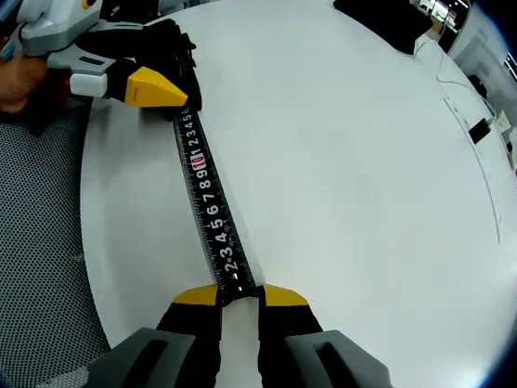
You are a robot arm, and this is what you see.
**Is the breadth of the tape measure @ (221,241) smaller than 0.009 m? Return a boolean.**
False

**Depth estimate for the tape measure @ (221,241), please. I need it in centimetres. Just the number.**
11.4

